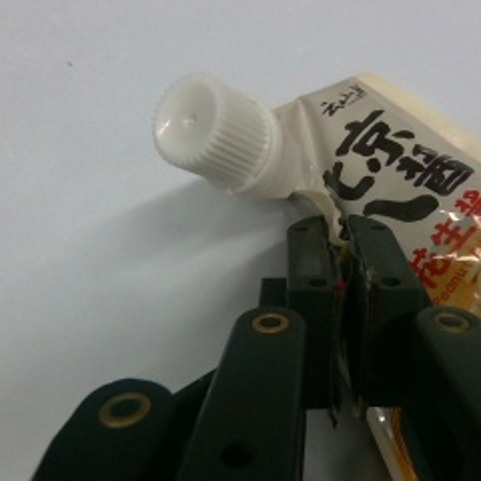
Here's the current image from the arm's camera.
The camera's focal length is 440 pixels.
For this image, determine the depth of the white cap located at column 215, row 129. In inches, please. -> Estimated at 3.0 in.
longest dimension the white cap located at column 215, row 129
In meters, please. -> About 0.025 m, I think.
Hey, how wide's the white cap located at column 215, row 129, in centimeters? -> I'd say 1.7 cm.
